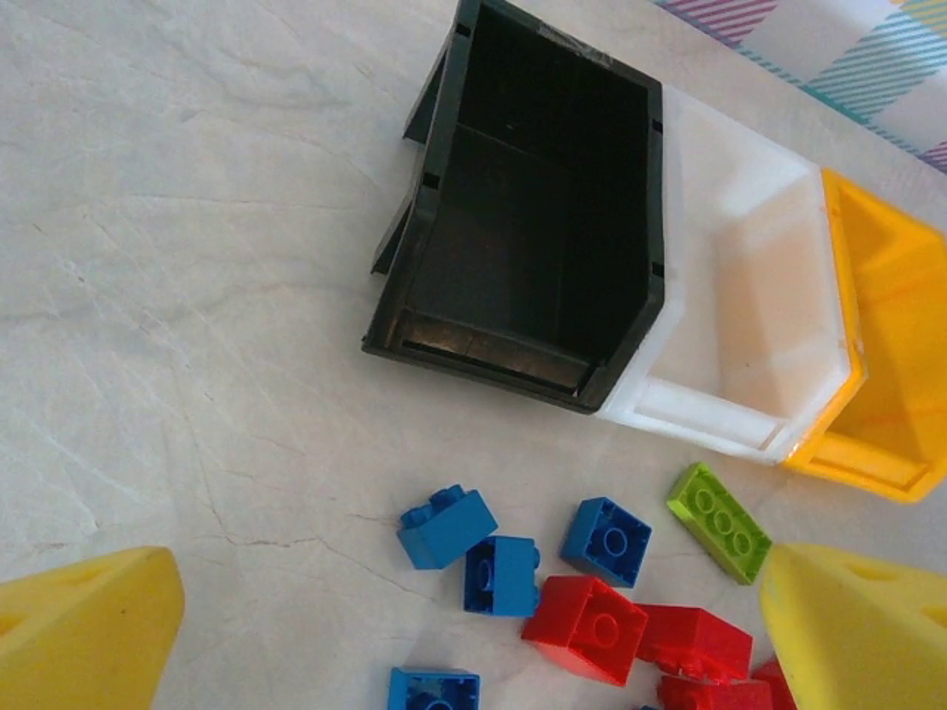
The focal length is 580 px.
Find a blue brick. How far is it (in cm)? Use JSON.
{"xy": [607, 540], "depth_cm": 28.6}
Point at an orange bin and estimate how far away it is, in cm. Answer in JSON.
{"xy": [892, 299], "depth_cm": 40.5}
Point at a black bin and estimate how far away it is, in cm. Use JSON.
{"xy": [521, 255], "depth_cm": 33.6}
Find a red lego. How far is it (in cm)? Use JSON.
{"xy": [583, 627], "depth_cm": 23.9}
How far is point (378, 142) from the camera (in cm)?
32.5
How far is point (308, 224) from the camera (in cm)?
29.1
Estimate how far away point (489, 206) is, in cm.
33.8
